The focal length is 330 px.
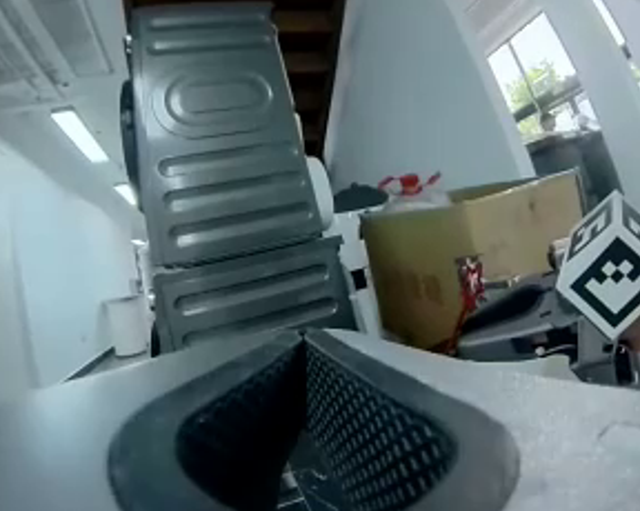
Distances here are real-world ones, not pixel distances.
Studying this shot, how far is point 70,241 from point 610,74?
450.6 centimetres

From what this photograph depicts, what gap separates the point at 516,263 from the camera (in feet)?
2.755

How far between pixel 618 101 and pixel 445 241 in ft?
4.733

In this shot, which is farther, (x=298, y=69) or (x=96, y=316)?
(x=96, y=316)

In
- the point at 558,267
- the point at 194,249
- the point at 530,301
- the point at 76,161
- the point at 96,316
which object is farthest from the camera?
the point at 96,316

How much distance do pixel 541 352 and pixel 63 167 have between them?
4.017 metres

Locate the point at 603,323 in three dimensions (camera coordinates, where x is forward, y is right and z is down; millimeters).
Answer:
(211, 204, 61)

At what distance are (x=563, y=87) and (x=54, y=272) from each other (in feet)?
17.981

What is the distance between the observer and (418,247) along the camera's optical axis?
3.257 ft

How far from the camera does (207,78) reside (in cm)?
85.1

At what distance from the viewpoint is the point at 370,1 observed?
5.019 ft

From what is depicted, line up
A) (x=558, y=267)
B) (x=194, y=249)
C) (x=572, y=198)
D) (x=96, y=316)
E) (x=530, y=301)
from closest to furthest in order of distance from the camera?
(x=558, y=267), (x=530, y=301), (x=194, y=249), (x=572, y=198), (x=96, y=316)

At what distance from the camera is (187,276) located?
833mm

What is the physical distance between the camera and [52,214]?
264.3 cm

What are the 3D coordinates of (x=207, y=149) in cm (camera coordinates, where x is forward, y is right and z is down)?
(84.9, -30.8, -27.8)

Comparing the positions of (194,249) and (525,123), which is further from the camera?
(525,123)

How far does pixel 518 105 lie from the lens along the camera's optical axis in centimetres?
345.1

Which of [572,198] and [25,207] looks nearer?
[572,198]

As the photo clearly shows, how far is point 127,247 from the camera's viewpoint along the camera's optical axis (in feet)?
13.889

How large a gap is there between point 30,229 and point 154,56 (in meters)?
2.435

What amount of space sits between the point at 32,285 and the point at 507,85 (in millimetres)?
5302

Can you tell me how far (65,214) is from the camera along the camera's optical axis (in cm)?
293.7

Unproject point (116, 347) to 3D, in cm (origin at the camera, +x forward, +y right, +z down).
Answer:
(362.3, -230.6, 116.9)
